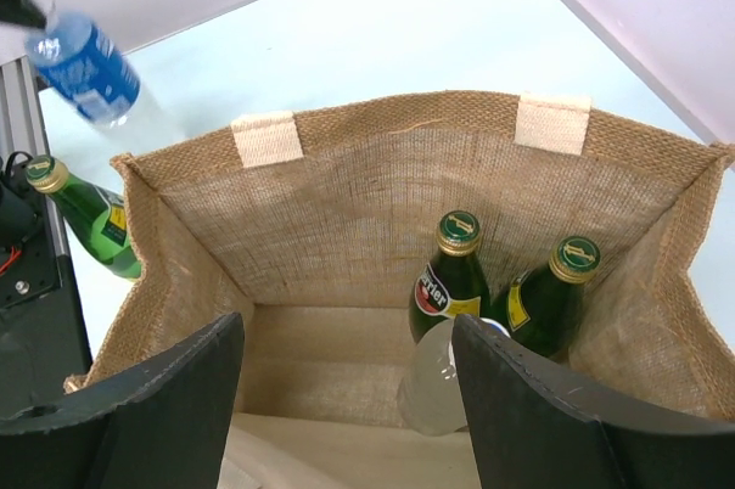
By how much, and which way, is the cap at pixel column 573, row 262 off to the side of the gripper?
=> right 137 mm
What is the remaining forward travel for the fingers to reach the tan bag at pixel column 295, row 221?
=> about 173 mm
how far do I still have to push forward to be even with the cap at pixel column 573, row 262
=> about 104 mm
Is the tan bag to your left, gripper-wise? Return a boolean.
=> true
